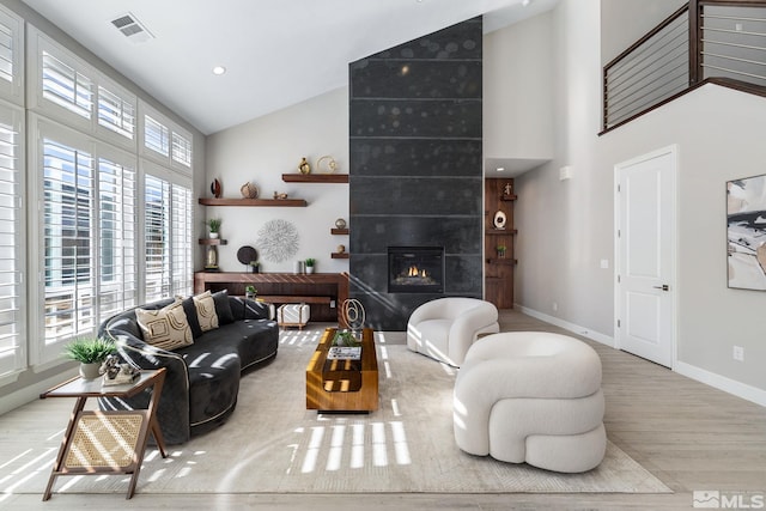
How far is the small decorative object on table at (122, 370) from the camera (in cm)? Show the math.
Edges: (99, 371), (140, 371)
True size ~ 23.3 cm
Size in the image = 140 - 99 = 41 px
Focal length ~ 370 px
Distance = focal length * true size / size in the image = 370 * 23.3 / 41 = 210.3 cm
